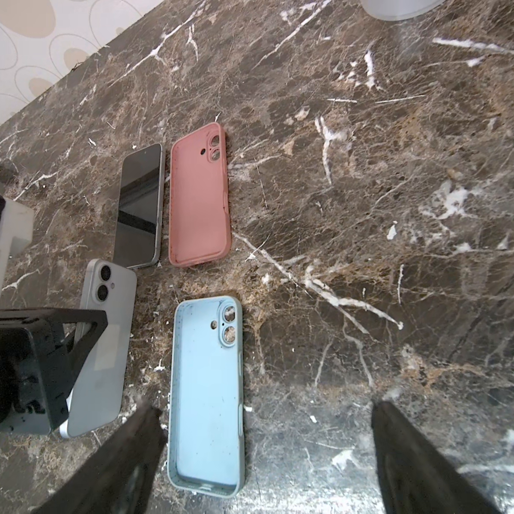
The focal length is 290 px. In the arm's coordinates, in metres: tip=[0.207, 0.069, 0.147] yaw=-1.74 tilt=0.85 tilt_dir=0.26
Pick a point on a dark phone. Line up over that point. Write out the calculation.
Dark phone: pixel (142, 204)
Spot straight below the gripper: (346, 379)
Error right in the image ≈ -0.229 m
Error up in the image ≈ 0.176 m
Image right, in the arm's axes = (cos(yaw), sin(yaw)) = (cos(-1.74), sin(-1.74)) = (-0.168, -0.986)
Image up, in the arm's axes = (-sin(yaw), cos(yaw)) = (0.986, -0.168)
Move = error right × image right + error up × image up = -0.229 × (-0.168, -0.986) + 0.176 × (0.986, -0.168) = (0.212, 0.196) m
Target = tip + move = (0.207, 0.069) + (0.212, 0.196) = (0.419, 0.265) m
Distance to move = √(0.212² + 0.196²) = 0.289 m
Lined up before the move (within 0.02 m)? 0.289 ≥ 0.02, so no
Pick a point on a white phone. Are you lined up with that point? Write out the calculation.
White phone: pixel (103, 378)
Spot straight below the gripper: (346, 379)
Error right in the image ≈ -0.228 m
Error up in the image ≈ -0.007 m
Image right, in the arm's axes = (cos(yaw), sin(yaw)) = (cos(-1.74), sin(-1.74)) = (-0.168, -0.986)
Image up, in the arm's axes = (-sin(yaw), cos(yaw)) = (0.986, -0.168)
Move = error right × image right + error up × image up = -0.228 × (-0.168, -0.986) + (-0.007) × (0.986, -0.168) = (0.031, 0.226) m
Target = tip + move = (0.207, 0.069) + (0.031, 0.226) = (0.238, 0.295) m
Distance to move = √(0.031² + 0.226²) = 0.228 m
Lined up (within 0.02 m)? 0.228 ≥ 0.02, so no
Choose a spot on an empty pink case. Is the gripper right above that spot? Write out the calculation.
Empty pink case: pixel (200, 200)
Spot straight below the gripper: (346, 379)
Error right in the image ≈ -0.146 m
Error up in the image ≈ 0.167 m
Image right, in the arm's axes = (cos(yaw), sin(yaw)) = (cos(-1.74), sin(-1.74)) = (-0.168, -0.986)
Image up, in the arm's axes = (-sin(yaw), cos(yaw)) = (0.986, -0.168)
Move = error right × image right + error up × image up = -0.146 × (-0.168, -0.986) + 0.167 × (0.986, -0.168) = (0.189, 0.116) m
Target = tip + move = (0.207, 0.069) + (0.189, 0.116) = (0.396, 0.185) m
Distance to move = √(0.189² + 0.116²) = 0.222 m
Lined up (within 0.02 m)? 0.222 ≥ 0.02, so no
